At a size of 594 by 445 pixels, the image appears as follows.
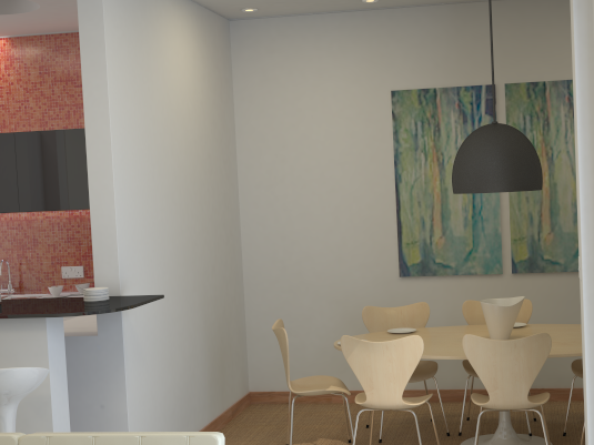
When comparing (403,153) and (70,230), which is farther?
(70,230)

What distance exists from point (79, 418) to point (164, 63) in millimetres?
2387

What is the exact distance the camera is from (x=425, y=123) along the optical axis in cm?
781

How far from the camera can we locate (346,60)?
7953 mm

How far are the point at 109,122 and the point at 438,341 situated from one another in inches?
100

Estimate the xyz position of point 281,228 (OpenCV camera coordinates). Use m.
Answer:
(-0.13, 0.05, 8.15)

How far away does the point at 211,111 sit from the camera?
7601 millimetres

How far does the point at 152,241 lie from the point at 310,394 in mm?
1412

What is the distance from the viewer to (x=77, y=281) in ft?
28.2

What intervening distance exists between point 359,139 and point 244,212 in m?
1.13

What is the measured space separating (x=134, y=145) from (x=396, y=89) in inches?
101

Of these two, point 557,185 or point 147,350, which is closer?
point 147,350

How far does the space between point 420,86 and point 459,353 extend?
2.62 meters

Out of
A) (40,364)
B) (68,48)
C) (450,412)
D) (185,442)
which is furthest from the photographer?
(68,48)

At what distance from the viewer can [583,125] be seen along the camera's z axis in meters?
4.55

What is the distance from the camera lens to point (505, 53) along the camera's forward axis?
25.1 ft

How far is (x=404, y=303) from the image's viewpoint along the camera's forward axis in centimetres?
794

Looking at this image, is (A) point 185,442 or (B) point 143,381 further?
(B) point 143,381

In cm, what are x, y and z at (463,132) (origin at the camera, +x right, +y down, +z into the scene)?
(132, -71, 774)

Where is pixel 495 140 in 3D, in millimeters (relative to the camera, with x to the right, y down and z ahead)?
(1265, -524, 6194)

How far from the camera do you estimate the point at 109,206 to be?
5.81 m

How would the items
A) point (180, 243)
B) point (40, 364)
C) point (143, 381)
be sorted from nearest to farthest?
point (40, 364)
point (143, 381)
point (180, 243)

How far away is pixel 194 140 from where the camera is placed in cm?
720
